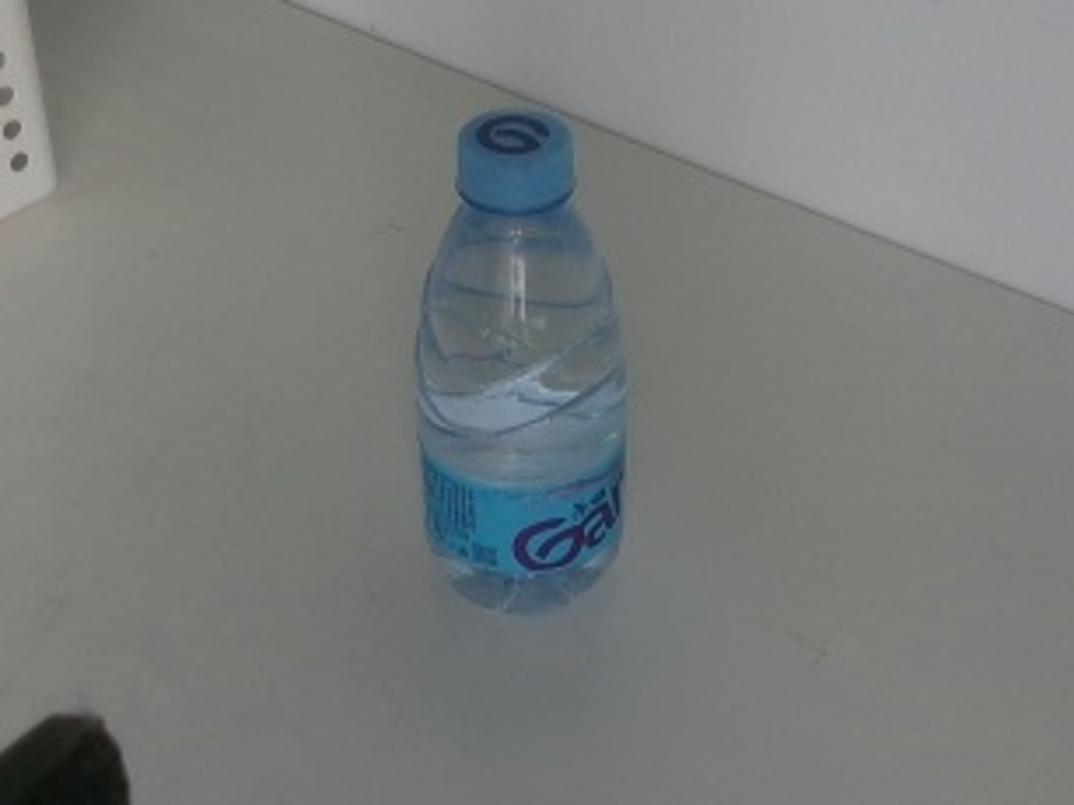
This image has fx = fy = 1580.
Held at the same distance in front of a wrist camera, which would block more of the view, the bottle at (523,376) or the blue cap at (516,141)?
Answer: the bottle
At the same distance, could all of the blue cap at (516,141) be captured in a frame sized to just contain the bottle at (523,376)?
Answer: yes
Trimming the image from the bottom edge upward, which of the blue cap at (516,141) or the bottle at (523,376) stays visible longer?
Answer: the blue cap
